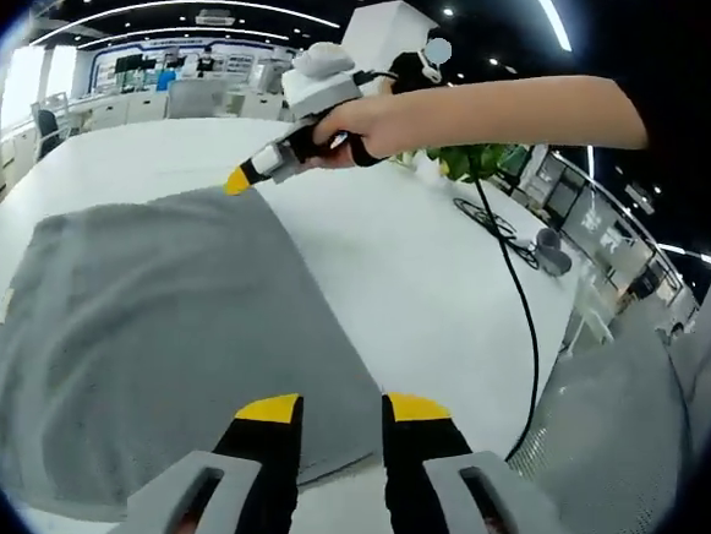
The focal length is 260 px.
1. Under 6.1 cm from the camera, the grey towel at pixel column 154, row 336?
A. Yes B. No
B. No
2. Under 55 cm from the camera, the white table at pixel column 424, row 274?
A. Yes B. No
A. Yes
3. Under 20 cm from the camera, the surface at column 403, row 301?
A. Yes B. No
B. No
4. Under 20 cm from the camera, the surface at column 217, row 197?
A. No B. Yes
A. No
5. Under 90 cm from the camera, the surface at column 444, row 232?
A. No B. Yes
B. Yes
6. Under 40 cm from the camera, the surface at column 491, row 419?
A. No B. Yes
B. Yes
